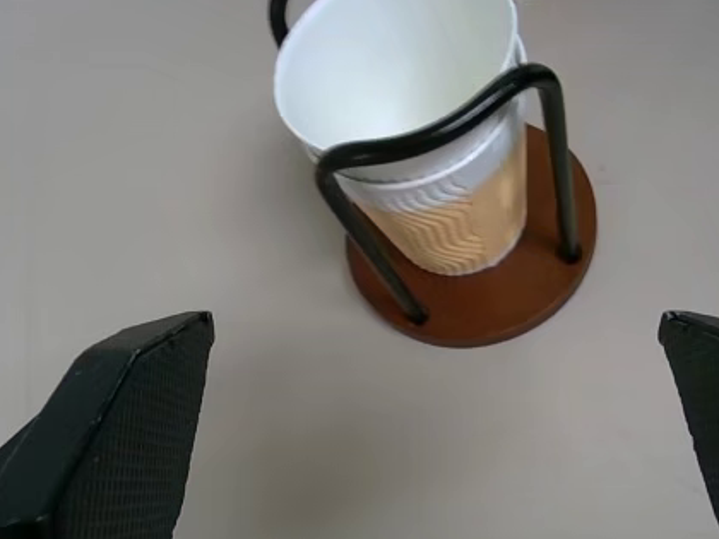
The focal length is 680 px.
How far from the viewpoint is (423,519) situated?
0.241m

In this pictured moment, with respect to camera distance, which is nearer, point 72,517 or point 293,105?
point 72,517

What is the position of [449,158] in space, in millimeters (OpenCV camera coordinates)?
(24, -30, 180)

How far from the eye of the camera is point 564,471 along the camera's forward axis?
23.4 cm

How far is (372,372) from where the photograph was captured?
0.269m

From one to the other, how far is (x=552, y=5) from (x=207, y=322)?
0.281 meters

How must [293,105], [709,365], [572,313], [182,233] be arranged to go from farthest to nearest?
[182,233] → [572,313] → [293,105] → [709,365]

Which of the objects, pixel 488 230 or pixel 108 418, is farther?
pixel 488 230

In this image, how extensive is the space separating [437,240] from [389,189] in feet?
0.139

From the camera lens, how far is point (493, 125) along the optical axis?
0.595 feet

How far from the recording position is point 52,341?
32.9cm

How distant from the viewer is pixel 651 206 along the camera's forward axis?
0.876ft

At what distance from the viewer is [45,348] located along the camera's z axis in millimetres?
329

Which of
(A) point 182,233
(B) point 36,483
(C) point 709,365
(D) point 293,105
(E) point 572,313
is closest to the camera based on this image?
(B) point 36,483

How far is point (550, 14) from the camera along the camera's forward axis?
1.054 ft

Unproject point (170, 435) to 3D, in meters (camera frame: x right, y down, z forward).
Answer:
(-0.024, 0.021, 0.085)

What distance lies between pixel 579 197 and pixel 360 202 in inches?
4.18

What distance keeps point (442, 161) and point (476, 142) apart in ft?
0.035

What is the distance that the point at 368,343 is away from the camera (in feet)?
0.903

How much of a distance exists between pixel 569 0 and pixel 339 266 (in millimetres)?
169

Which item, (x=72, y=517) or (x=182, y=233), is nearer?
(x=72, y=517)

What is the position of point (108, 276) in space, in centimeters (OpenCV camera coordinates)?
(-12.4, 0.3, 33.5)
